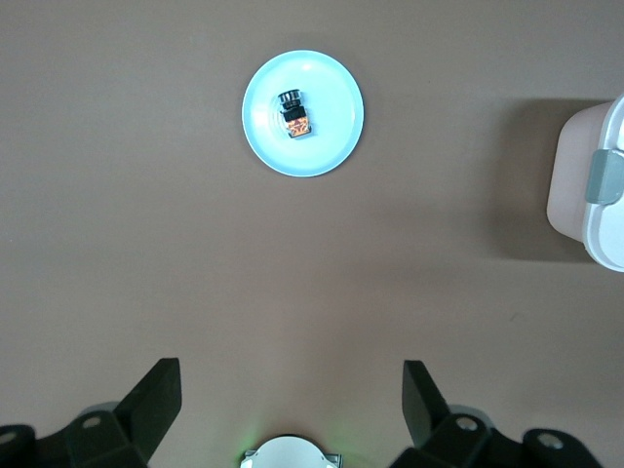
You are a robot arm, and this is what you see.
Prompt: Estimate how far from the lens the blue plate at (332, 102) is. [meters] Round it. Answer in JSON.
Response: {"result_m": 0.58}

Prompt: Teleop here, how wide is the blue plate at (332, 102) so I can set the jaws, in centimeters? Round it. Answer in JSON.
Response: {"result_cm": 19}

